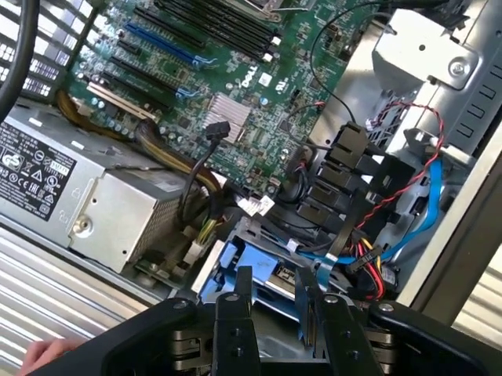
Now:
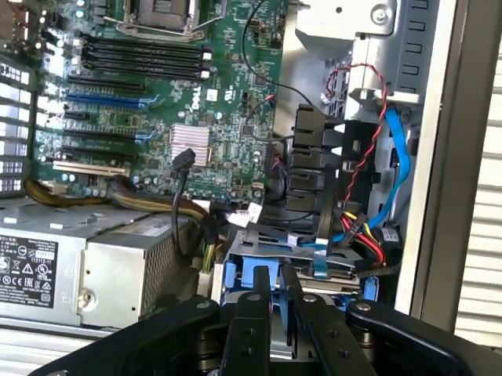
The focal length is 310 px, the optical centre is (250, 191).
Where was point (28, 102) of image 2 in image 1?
[87, 15]
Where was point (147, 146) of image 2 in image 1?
[185, 104]
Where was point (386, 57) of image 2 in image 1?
[446, 109]
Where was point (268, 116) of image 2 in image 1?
[310, 120]
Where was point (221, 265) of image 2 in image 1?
[223, 243]
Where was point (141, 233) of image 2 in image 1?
[154, 184]
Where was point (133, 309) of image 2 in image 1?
[124, 252]
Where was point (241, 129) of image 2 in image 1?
[279, 123]
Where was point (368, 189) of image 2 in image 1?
[381, 225]
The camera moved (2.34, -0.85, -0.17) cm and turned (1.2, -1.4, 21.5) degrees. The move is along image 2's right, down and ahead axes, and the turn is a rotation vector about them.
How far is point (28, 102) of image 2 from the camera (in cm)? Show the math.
Same point in image 1: (87, 15)
Lens distortion: small
With the camera's turn undone = (87, 15) rotated by (-1.2, 1.4, -21.5) degrees = (47, 94)
Disparity in x = 47 - 28 = 19 px
Pixels from centre = 47 - 250 = -203 px
Depth = (focal length * move right - pixels from centre * move ahead) / disparity = (310 * 2.34 - (-203) * (-0.17)) / 19 = (725.4 - 34.51) / 19 = 690.89 / 19 = 36.4 cm
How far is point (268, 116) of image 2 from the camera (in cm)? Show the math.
Same point in image 1: (310, 120)
Lens distortion: small
With the camera's turn undone = (310, 120) rotated by (-1.2, 1.4, -21.5) degrees = (288, 108)
Disparity in x = 288 - 268 = 20 px
Pixels from centre = 288 - 250 = 38 px
Depth = (focal length * move right - pixels from centre * move ahead) / disparity = (310 * 2.34 - 38 * (-0.17)) / 20 = (725.4 - (-6.46)) / 20 = 731.86 / 20 = 36.6 cm
